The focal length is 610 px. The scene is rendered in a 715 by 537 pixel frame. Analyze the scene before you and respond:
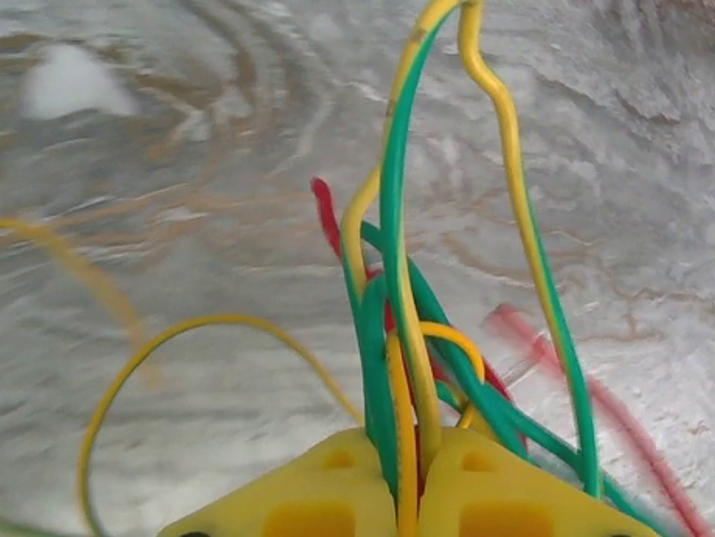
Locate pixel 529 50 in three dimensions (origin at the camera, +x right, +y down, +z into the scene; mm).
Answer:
(61, -77, 209)

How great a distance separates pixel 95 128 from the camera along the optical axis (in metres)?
0.143

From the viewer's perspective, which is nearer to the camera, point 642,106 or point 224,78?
point 224,78

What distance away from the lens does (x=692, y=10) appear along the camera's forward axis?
0.847 ft

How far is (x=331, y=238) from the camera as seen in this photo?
16.6 centimetres

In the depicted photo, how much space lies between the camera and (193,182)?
15.1 cm

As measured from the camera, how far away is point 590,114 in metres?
0.220

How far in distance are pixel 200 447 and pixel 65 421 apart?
30 mm

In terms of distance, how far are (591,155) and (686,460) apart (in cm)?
12.0

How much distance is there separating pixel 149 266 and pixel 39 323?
25 mm

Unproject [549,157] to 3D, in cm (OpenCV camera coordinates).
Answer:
(6.7, -3.9, 20.8)

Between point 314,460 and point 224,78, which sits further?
point 224,78

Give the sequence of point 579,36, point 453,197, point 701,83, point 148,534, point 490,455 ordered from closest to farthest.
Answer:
point 490,455 < point 148,534 < point 453,197 < point 579,36 < point 701,83

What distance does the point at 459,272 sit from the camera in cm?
18.5

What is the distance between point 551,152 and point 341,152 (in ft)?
0.268

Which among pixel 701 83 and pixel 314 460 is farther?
pixel 701 83

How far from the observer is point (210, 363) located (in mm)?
149

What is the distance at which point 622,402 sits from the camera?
0.211 metres

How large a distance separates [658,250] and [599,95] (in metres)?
0.064

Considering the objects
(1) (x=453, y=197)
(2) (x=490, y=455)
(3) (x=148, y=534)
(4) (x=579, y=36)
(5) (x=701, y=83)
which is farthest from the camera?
(5) (x=701, y=83)

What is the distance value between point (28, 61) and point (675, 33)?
0.246m

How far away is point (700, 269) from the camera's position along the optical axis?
0.787ft

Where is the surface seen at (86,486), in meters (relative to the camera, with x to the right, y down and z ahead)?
(-0.058, 0.046, 0.135)
